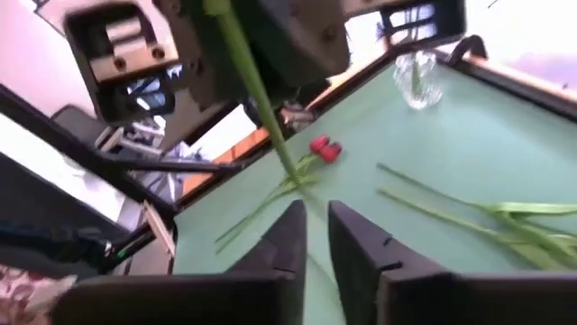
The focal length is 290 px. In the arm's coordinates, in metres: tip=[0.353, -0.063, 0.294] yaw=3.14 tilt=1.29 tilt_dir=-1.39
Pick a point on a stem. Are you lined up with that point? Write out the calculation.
Stem: pixel (255, 86)
Going straight down, the gripper lands: below the picture
Offset right in the picture ≈ -0.006 m
Offset up in the picture ≈ 0.041 m
Picture right, in the arm's axes = (cos(yaw), sin(yaw)) = (cos(3.14), sin(3.14)) = (-1.000, 0.002)
Picture up, in the arm's axes = (-sin(yaw), cos(yaw)) = (-0.002, -1.000)
Move = offset right × picture right + offset up × picture up = -0.006 × (-1.000, 0.002) + 0.041 × (-0.002, -1.000) = (0.006, -0.041) m
Target = tip + move = (0.353, -0.063) + (0.006, -0.041) = (0.359, -0.104) m
Length of the move = √(0.006² + (-0.041)²) = 0.041 m
Lined up (within 0.02 m)? 0.041 ≥ 0.02, so no
